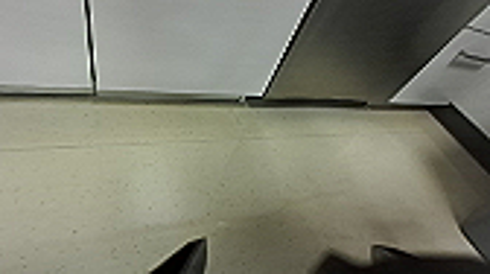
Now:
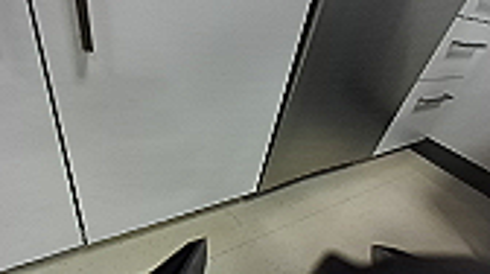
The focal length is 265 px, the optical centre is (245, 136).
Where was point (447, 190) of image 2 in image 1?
[449, 156]
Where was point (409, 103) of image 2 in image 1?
[447, 53]
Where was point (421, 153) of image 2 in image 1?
[438, 118]
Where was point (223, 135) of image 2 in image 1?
[243, 16]
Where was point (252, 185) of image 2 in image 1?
[259, 88]
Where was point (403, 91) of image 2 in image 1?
[447, 36]
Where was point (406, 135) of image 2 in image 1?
[430, 94]
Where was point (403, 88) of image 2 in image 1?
[447, 32]
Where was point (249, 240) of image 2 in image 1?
[243, 138]
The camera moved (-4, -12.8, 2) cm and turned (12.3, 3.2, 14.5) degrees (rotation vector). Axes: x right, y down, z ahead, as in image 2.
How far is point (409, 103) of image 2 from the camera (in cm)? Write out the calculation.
Same point in image 1: (447, 53)
Lens distortion: small
With the camera's turn undone = (447, 53) rotated by (-12.3, -3.2, -14.5) degrees = (396, 73)
Parallax in y = 73 - 103 = -30 px
Pixels from centre = 73 - 136 = -63 px
Depth = (focal length * move down - pixels from centre * move ahead) / parallax = (265 * (-12.8) - (-63) * 2) / (-30) = (-3392 - (-126)) / (-30) = -3266 / (-30) = 108.9 cm
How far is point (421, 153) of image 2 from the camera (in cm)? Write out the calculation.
Same point in image 1: (438, 118)
Lens distortion: small
With the camera's turn undone = (438, 118) rotated by (-12.3, -3.2, -14.5) degrees = (411, 130)
Parallax in y = 130 - 153 = -23 px
Pixels from centre = 130 - 136 = -6 px
Depth = (focal length * move down - pixels from centre * move ahead) / parallax = (265 * (-12.8) - (-6) * 2) / (-23) = (-3392 - (-12)) / (-23) = -3380 / (-23) = 147.0 cm
